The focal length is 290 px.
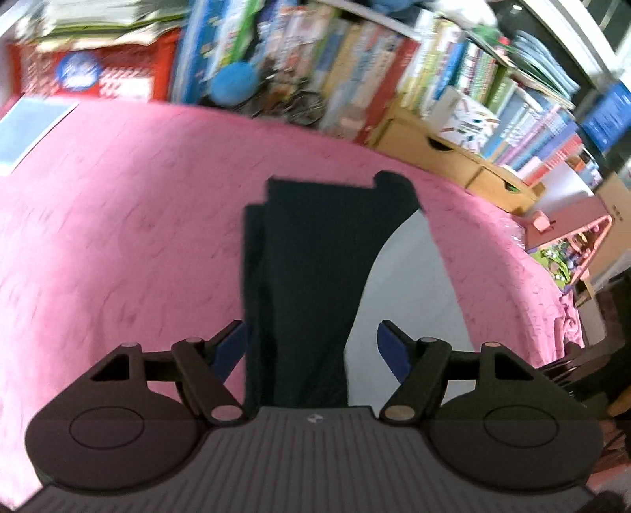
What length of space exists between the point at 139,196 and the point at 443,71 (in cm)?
48.5

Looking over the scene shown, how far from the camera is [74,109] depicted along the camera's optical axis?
320 millimetres

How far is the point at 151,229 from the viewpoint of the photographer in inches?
10.69

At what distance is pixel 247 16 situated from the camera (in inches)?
12.19

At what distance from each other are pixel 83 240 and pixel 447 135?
1.774 feet

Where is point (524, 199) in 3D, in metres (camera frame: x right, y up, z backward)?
(0.482, 0.126, -0.534)

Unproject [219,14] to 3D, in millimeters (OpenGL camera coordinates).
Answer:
(-126, 337, -298)

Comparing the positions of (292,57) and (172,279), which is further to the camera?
(292,57)

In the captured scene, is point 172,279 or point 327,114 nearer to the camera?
point 172,279

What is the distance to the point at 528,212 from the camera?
1.830 ft

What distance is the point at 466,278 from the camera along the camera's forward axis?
39.5 cm

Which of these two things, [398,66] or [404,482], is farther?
[398,66]

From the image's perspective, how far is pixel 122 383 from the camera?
0.201 ft

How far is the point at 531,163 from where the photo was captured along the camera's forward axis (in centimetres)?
49.0

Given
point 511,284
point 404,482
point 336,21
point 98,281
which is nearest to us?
point 404,482

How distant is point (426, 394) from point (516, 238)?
626mm

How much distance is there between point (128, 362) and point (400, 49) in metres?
0.469

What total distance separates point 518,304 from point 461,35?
457 mm

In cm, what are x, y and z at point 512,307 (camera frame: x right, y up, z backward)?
(33.4, -8.5, -40.3)

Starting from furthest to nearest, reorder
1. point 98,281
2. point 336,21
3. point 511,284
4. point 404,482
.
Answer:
point 511,284 → point 336,21 → point 98,281 → point 404,482

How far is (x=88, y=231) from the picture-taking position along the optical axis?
24.3 centimetres

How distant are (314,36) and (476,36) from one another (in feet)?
0.889

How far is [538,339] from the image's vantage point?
383 mm
